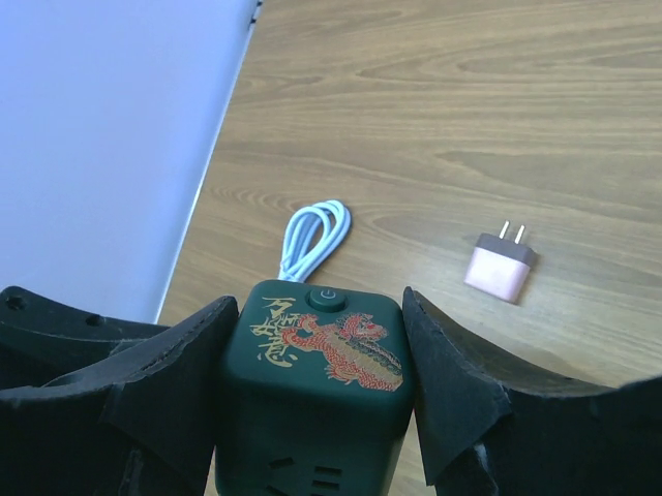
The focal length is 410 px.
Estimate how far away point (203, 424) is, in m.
0.11
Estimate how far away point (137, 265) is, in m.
0.62
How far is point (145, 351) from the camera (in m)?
0.09
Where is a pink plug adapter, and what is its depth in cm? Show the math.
Location: (502, 262)
Edges: (476, 246), (529, 269)
Size in pixels = sqrt((529 - 476)**2 + (269 - 246)**2) = 58 px
Physical size ~ 4.3 cm
Depth = focal length * physical size / size in pixels = 410 * 4.3 / 58 = 30.4 cm
